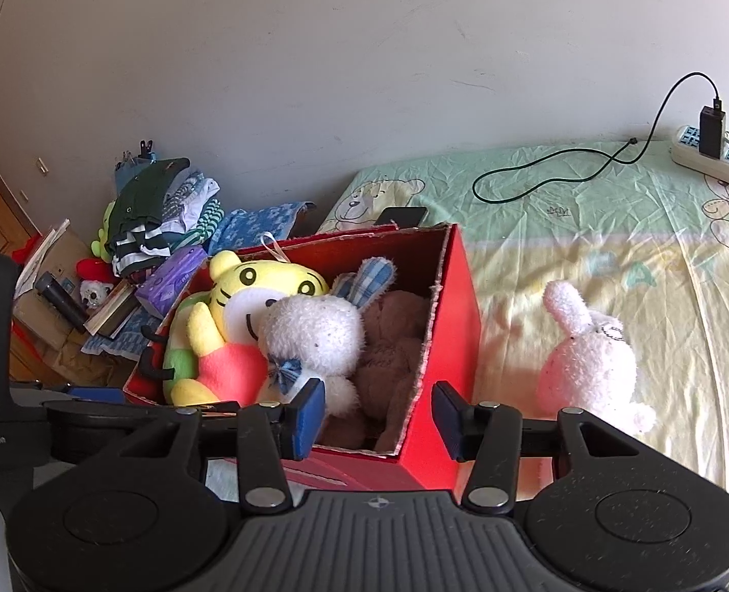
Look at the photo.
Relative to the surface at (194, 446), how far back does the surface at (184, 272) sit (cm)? 59cm
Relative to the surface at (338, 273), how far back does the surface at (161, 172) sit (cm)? 35cm
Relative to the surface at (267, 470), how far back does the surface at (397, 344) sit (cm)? 22cm
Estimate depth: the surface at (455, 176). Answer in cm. 58cm
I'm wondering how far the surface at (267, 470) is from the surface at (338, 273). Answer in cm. 30cm
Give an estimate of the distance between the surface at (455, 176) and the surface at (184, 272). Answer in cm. 52cm
